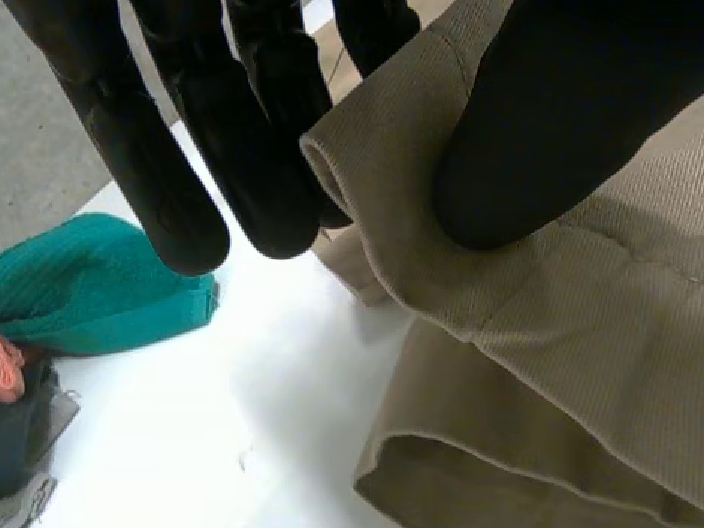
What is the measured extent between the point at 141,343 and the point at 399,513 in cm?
20.0

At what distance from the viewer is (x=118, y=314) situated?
313 mm

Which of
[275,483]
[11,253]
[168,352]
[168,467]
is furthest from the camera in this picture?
[11,253]

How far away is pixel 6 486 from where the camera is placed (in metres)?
0.258

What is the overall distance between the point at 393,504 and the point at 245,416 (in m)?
0.094

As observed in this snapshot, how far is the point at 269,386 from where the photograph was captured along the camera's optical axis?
231mm

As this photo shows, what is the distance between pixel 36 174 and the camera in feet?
2.010

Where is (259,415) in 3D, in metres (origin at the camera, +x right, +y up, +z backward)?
(-0.035, -0.058, -0.223)

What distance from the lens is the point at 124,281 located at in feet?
1.052

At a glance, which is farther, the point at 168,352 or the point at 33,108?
the point at 33,108

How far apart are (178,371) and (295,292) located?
67 millimetres

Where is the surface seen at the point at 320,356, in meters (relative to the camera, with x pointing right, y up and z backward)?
(-0.012, -0.036, -0.228)

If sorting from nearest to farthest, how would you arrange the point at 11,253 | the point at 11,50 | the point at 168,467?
the point at 168,467
the point at 11,253
the point at 11,50

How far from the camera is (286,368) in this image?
23.4cm

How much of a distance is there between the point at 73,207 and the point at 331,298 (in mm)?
494

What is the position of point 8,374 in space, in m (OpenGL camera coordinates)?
(-0.170, -0.055, -0.288)

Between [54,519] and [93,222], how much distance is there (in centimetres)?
16.0

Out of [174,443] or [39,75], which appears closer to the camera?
[174,443]

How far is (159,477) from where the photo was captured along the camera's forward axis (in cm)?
22.8

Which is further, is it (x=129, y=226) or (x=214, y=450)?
(x=129, y=226)

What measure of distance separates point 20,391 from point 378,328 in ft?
0.636

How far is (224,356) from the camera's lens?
0.863ft

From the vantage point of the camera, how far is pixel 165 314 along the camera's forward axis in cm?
30.0
